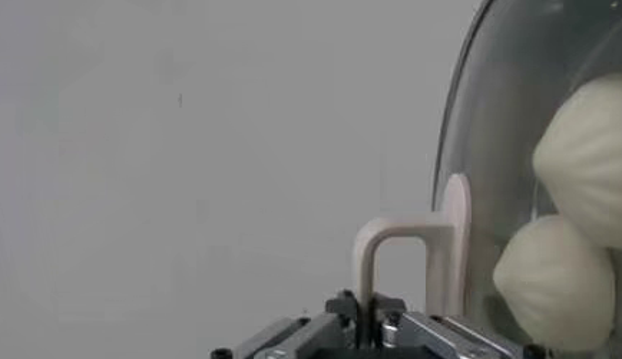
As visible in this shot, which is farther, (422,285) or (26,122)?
(26,122)

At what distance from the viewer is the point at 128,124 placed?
0.534 meters

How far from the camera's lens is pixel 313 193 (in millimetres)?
512

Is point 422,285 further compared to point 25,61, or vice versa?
point 25,61

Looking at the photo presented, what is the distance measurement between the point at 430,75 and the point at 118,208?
37.5 centimetres

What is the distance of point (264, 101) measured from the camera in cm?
51.6

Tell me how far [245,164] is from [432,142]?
203 millimetres

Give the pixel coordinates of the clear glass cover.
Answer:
(520, 96)

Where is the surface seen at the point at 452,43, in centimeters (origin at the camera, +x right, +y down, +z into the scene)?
(15.2, -14.5, 50.1)

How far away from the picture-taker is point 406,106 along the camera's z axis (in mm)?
506

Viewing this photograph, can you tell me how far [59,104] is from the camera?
21.41 inches

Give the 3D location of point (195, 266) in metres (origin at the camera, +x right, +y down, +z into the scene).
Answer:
(-0.126, 0.095, 0.521)

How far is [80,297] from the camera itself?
54.2 cm

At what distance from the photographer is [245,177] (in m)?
0.517

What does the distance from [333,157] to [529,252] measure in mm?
281

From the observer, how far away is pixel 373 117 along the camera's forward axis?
0.508 metres

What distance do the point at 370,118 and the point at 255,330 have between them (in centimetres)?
26.2
